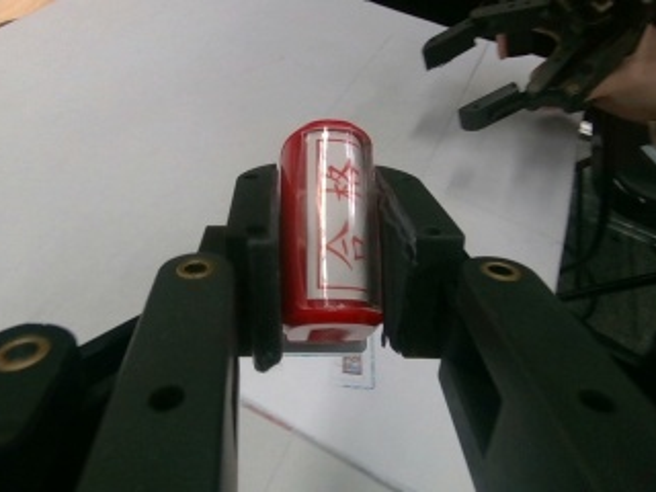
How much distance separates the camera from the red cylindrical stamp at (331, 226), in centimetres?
10

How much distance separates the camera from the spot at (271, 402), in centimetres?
22

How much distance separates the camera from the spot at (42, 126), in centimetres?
31

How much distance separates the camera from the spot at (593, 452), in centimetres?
5

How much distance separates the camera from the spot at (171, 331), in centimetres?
6

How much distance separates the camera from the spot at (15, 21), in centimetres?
38

